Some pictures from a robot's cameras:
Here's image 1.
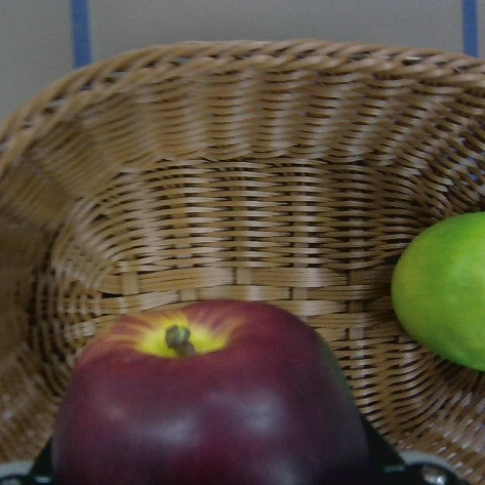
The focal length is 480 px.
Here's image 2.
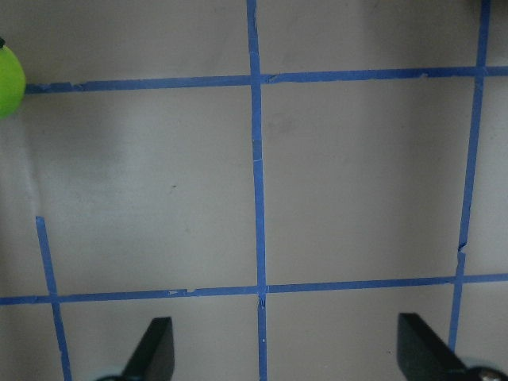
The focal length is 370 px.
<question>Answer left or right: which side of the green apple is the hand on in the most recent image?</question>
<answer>right</answer>
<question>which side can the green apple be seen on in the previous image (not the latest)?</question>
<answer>right</answer>
